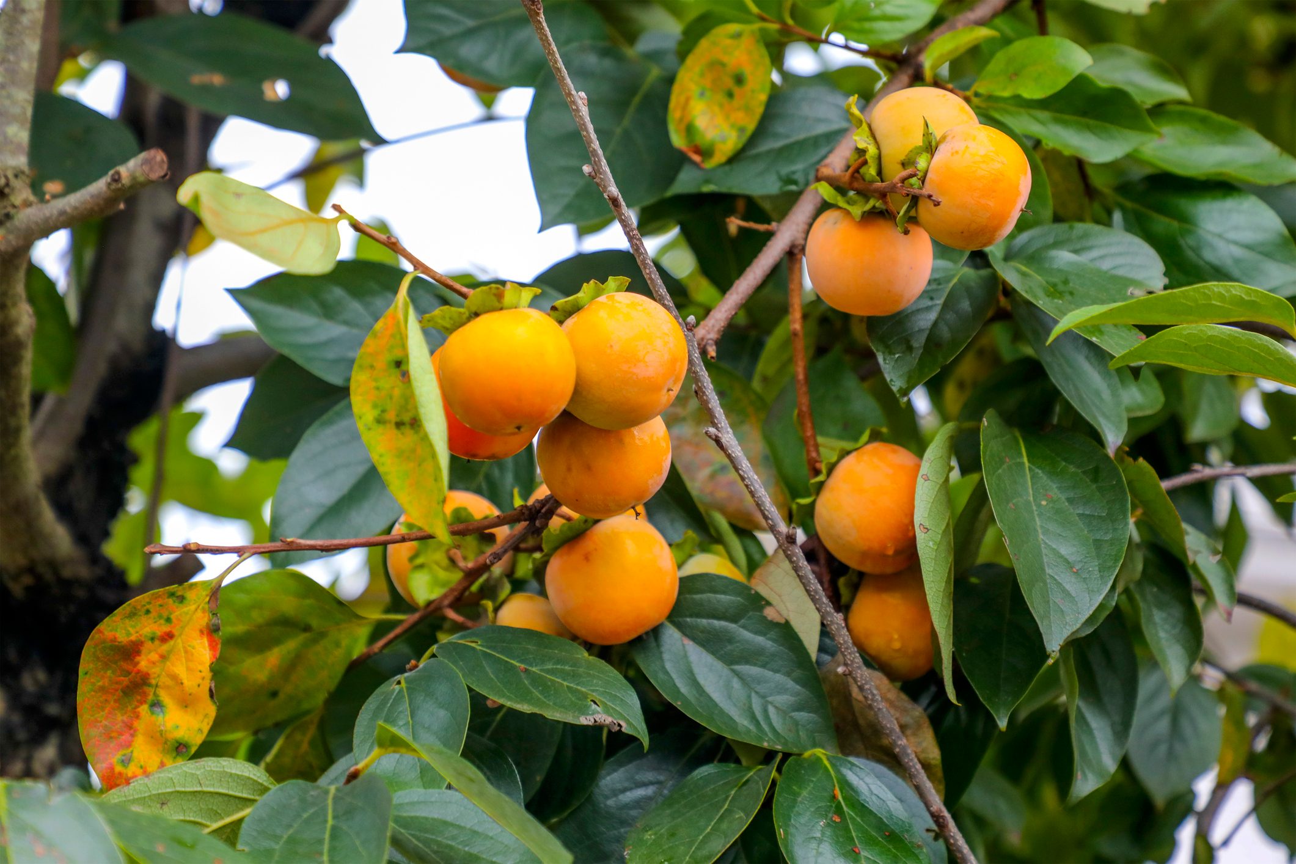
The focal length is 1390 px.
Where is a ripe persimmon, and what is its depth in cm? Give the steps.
Pixel: (625, 360)
Opposite edges: (616, 428), (634, 294)
Size in the image = √((634 − 616)² + (428 − 294)²) = 135 px
True size ≈ 6.2 cm
Depth = focal length × true size ÷ size in the image = 1390 × 6.2 ÷ 135 = 63.8 cm
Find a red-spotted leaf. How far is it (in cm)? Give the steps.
Pixel: (403, 413)
Opposite edges: (406, 278), (424, 527)
Size in the image = √((424 − 406)² + (527 − 278)²) = 250 px
True size ≈ 11.0 cm
Depth = focal length × true size ÷ size in the image = 1390 × 11.0 ÷ 250 = 61.2 cm
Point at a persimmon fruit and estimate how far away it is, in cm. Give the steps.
Pixel: (507, 371)
Opposite edges: (441, 389), (572, 355)
Size in the image = √((572 − 441)² + (389 − 355)²) = 135 px
True size ≈ 6.1 cm
Depth = focal length × true size ÷ size in the image = 1390 × 6.1 ÷ 135 = 62.8 cm
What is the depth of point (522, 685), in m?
0.675
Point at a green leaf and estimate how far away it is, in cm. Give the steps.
Pixel: (937, 544)
Opposite edges: (937, 430), (950, 699)
Size in the image = √((950 − 937)² + (699 − 430)²) = 269 px
True size ≈ 14.1 cm
Depth = focal length × true size ÷ size in the image = 1390 × 14.1 ÷ 269 = 72.9 cm
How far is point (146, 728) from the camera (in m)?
0.701
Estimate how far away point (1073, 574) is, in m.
0.724
